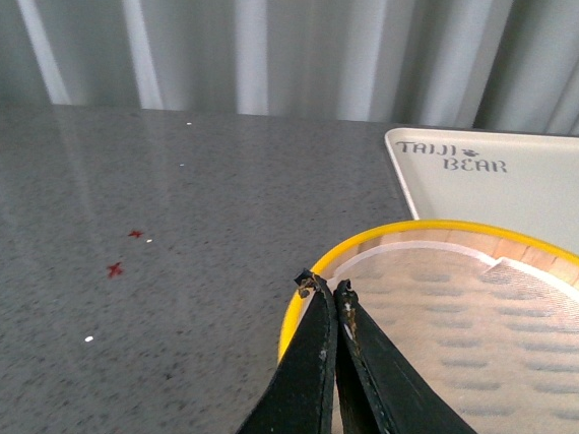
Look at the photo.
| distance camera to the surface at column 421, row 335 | 251mm |
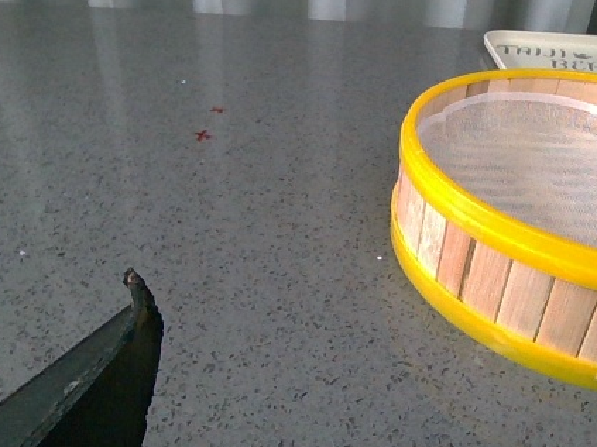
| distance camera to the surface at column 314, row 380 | 242mm |
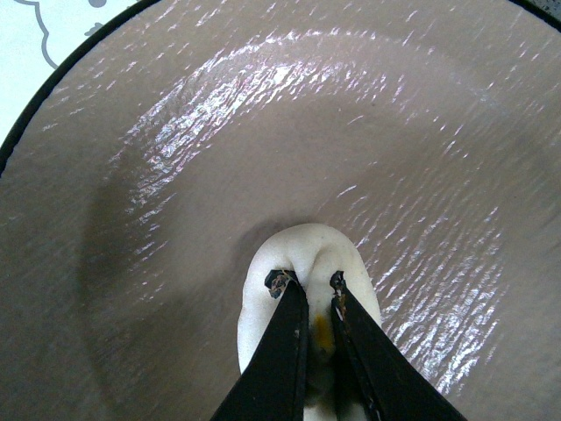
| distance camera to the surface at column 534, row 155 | 124mm |
